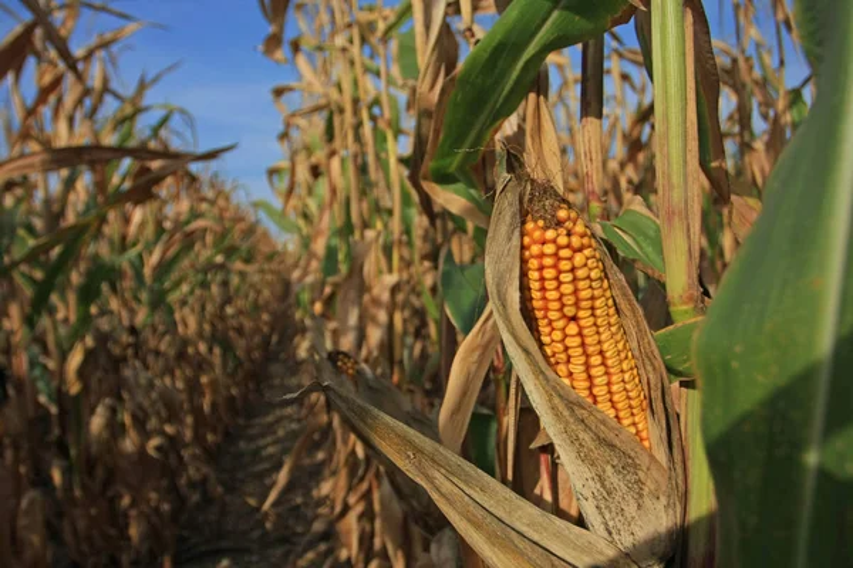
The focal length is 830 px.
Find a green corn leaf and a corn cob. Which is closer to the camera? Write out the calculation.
Green corn leaf: pixel (462, 291), depth ≈ 69.0 cm
Corn cob: pixel (579, 311), depth ≈ 44.8 cm
Compare the depths: 44.8 < 69.0
Closer to the camera: corn cob
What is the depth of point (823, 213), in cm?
30.4
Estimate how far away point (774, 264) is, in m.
0.304
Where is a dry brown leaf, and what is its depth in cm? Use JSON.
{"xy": [467, 381], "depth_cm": 57.5}
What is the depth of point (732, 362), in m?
0.305
